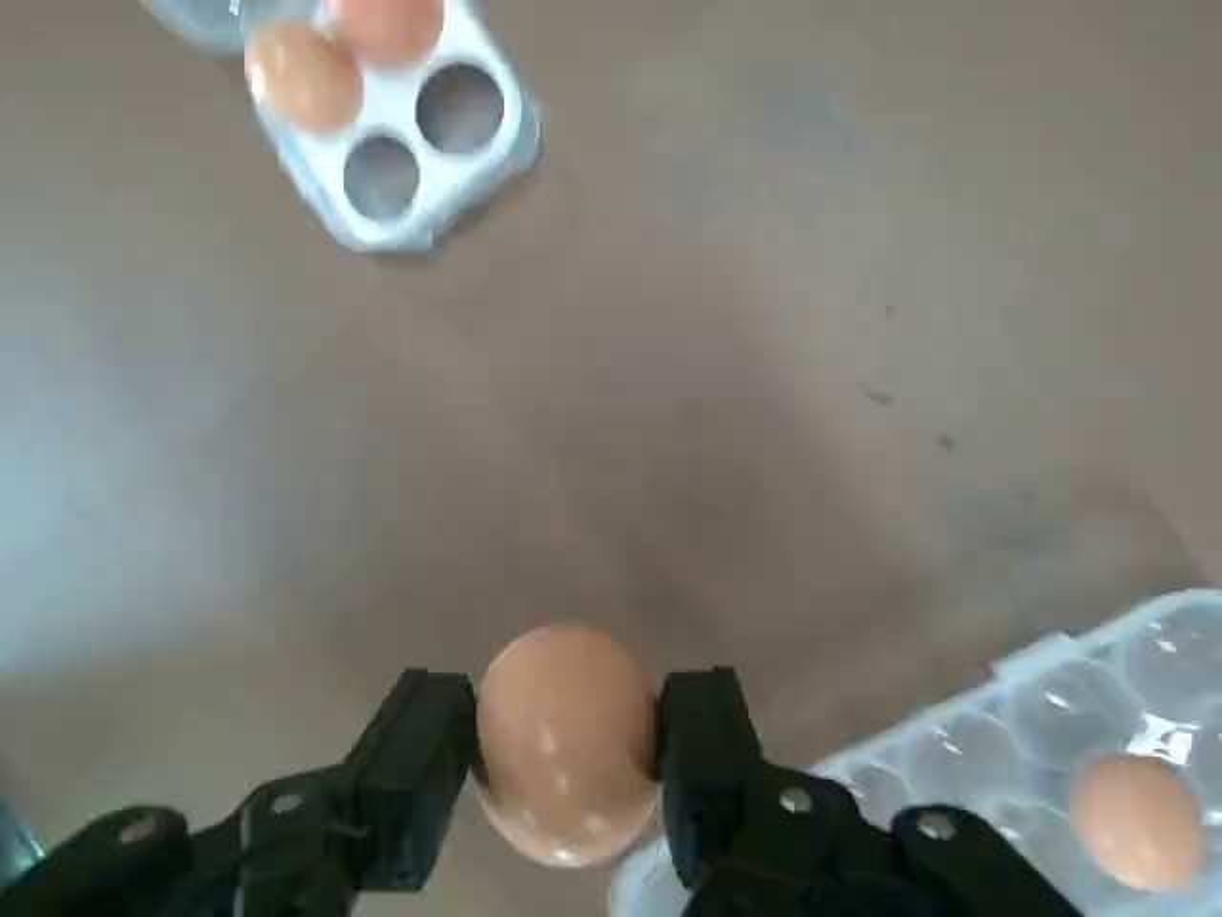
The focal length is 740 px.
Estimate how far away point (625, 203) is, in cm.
32.7
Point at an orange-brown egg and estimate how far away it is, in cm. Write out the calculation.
Location: (568, 736)
Endpoints: (564, 623), (569, 868)
Apparent size = √((569 - 564)² + (868 - 623)²) = 245 px
Real size ≈ 4.2 cm
Depth = focal length × real size / apparent size = 740 × 4.2 / 245 = 12.7 cm
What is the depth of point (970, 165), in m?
0.295
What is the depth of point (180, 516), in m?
0.407
